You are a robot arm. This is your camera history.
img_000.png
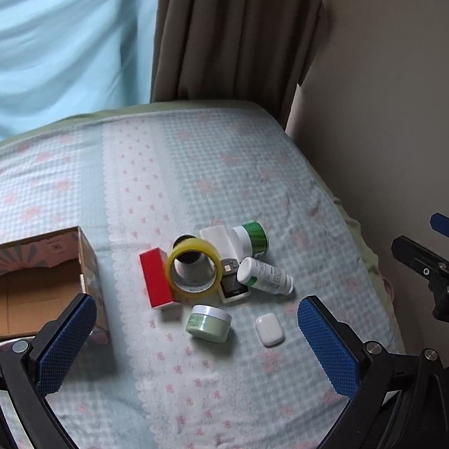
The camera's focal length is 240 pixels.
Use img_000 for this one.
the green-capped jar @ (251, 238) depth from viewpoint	43.4 cm.
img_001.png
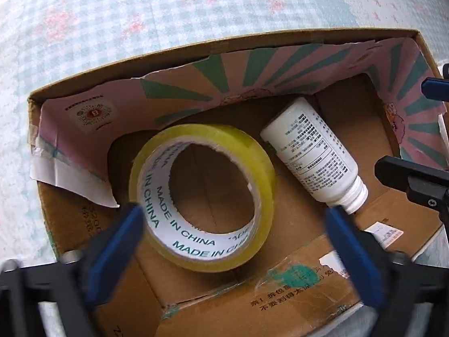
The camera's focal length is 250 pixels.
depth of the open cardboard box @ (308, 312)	11.9 cm.
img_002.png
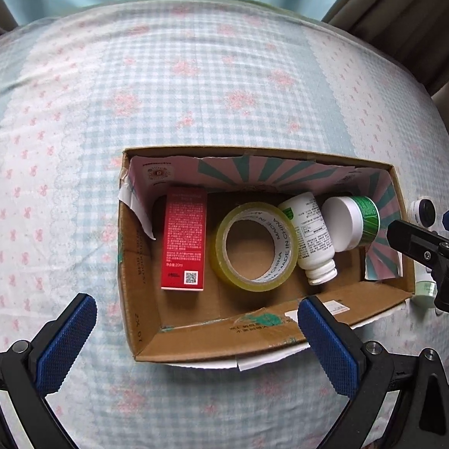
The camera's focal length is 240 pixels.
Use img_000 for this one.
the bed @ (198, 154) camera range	62.7 cm.
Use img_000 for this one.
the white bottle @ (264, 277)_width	4.9 cm.
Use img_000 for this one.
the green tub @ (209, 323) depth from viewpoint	34.7 cm.
